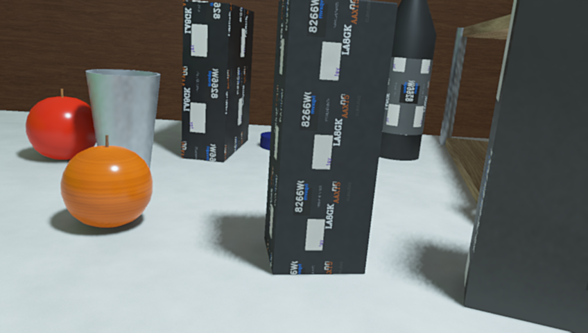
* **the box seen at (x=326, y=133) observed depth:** 31.8 cm
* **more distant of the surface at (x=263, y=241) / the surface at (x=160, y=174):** The surface at (x=160, y=174)
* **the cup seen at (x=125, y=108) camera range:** 51.6 cm
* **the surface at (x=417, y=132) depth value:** 71.3 cm
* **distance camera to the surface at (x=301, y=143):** 31.7 cm
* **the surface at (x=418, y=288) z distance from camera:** 33.7 cm
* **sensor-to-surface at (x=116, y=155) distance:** 38.1 cm
